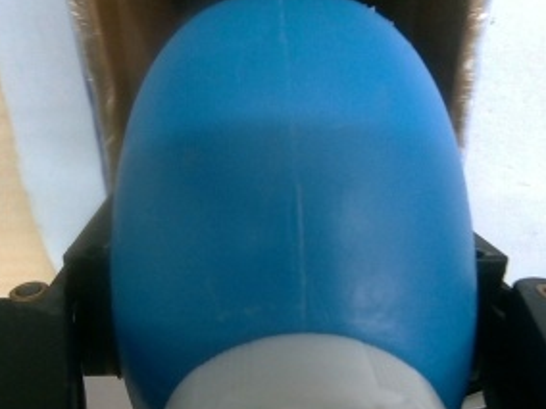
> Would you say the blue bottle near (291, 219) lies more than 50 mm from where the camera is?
yes
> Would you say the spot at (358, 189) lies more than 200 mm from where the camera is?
no
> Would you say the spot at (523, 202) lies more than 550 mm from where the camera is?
no
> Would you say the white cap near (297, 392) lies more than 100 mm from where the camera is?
no
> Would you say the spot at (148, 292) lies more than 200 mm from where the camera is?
no
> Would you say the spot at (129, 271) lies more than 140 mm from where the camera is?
no
